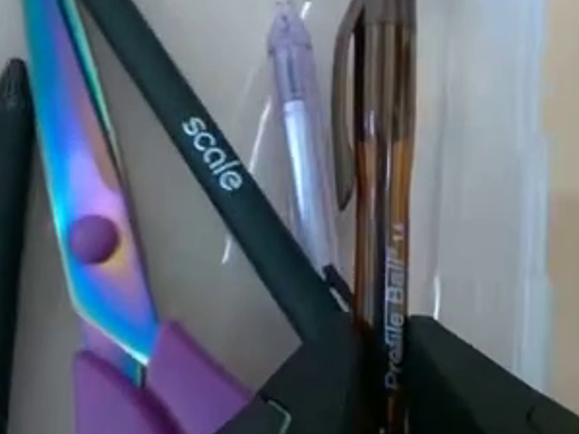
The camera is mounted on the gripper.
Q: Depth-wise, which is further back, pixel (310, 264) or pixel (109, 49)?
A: pixel (109, 49)
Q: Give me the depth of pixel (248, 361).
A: 5.3 in
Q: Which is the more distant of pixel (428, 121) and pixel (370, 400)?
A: pixel (428, 121)
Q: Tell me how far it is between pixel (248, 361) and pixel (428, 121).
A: 2.7 in
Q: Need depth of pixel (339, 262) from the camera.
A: 5.2 in
